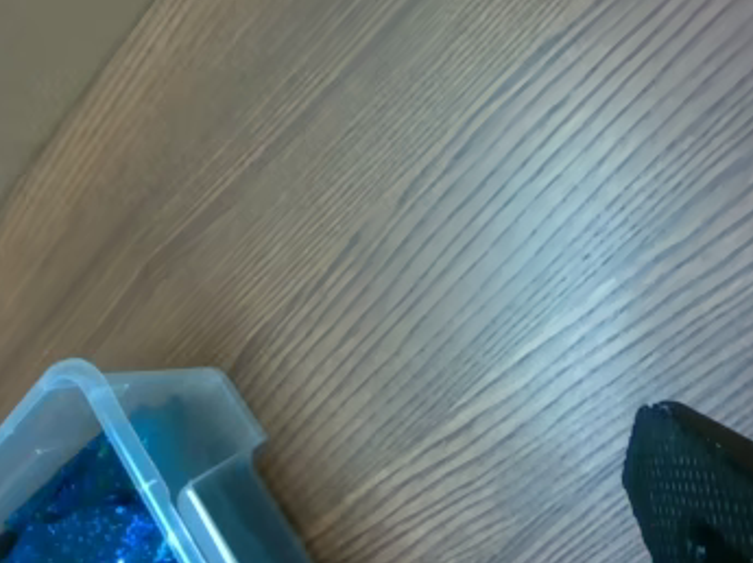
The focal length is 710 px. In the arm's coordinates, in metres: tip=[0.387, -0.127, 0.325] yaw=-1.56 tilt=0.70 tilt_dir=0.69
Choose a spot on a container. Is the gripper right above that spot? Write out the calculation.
Container: at (186, 459)
Going straight down, the gripper lands at: (587, 297)
Offset right in the picture ≈ -0.214 m
Offset up in the picture ≈ -0.098 m
Picture right, in the arm's axes = (cos(yaw), sin(yaw)) = (cos(-1.56), sin(-1.56)) = (0.011, -1.000)
Picture up, in the arm's axes = (-sin(yaw), cos(yaw)) = (1.000, 0.011)
Move = offset right · picture right + offset up · picture up = -0.214 · (0.011, -1.000) + (-0.098) · (1.000, 0.011) = (-0.100, 0.213) m
New position = tip + move = (0.387, -0.127) + (-0.100, 0.213) = (0.287, 0.086) m
Distance to move = √((-0.100)² + 0.213²) = 0.235 m
Lined up (within 0.02 m)? 0.235 ≥ 0.02, so no
